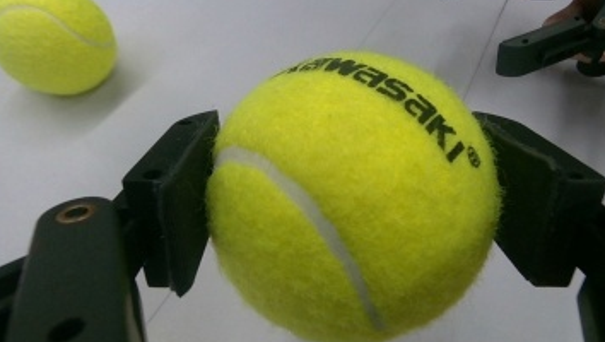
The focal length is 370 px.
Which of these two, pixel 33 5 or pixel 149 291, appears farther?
pixel 33 5

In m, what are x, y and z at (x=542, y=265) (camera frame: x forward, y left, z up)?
(0.078, -0.052, -0.021)

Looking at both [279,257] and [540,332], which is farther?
[540,332]

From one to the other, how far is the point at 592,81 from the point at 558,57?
145 mm

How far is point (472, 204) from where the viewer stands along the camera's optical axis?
0.200 feet

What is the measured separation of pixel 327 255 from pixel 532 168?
2.06 inches

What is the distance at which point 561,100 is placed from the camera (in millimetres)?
280

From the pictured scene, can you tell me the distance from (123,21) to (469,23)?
0.297 meters

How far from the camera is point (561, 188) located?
0.071 m

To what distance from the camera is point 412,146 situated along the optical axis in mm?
56

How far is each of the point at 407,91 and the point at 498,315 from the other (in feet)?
0.572

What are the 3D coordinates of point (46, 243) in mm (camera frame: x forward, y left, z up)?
(65, 44, -12)

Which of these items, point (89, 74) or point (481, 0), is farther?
point (481, 0)

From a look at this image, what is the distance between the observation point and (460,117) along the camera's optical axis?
63 mm

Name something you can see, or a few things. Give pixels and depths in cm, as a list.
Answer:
- fuzzy yellow-green tennis ball (351, 195): 5.5 cm

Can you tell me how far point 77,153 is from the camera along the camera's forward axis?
0.748 ft

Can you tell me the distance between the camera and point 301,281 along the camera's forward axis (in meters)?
0.061

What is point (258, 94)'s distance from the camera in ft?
0.222
